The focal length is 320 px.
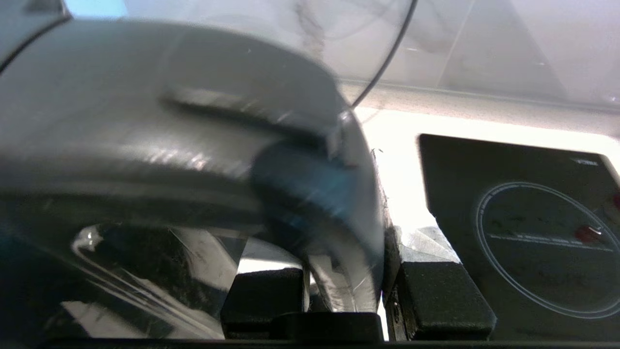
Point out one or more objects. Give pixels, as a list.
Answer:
- glossy black electric kettle [145, 145]

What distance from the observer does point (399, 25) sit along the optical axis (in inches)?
15.74

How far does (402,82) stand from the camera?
0.464 meters
